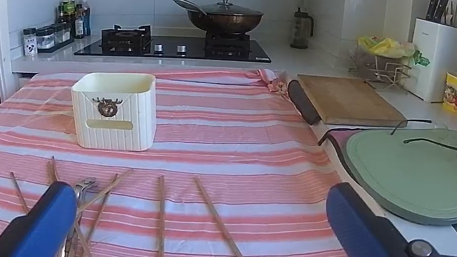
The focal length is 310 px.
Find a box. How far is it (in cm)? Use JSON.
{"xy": [113, 104], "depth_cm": 56.7}
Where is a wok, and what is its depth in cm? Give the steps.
Position in the image: (223, 17)
Edges: (187, 14), (262, 14)
Apparent size = 262 − 187 = 75 px
Actual size ≈ 30.2 cm
Distance = focal length × actual size / apparent size = 310 × 30.2 / 75 = 124.8 cm
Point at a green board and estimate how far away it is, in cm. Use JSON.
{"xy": [426, 182], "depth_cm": 36.8}
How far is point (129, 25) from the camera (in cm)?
157.2
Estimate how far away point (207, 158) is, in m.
0.59
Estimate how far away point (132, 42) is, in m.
1.28
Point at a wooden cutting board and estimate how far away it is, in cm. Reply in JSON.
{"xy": [349, 102], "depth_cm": 68.4}
